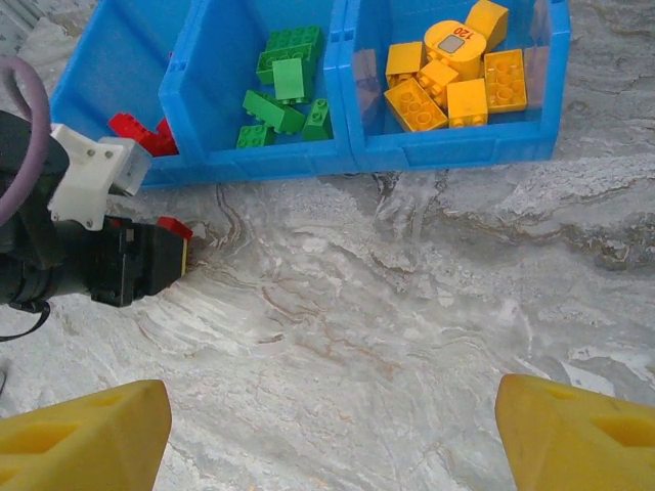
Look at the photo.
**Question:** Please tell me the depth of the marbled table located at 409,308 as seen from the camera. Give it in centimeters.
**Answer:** 31.8

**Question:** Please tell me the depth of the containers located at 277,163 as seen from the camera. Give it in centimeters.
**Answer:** 36.1

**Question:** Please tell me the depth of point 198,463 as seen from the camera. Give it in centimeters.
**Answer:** 31.9

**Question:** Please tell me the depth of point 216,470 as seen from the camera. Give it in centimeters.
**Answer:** 31.3

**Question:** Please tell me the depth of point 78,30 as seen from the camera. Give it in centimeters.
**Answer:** 67.8

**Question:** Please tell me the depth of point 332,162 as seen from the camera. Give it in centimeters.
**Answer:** 34.6

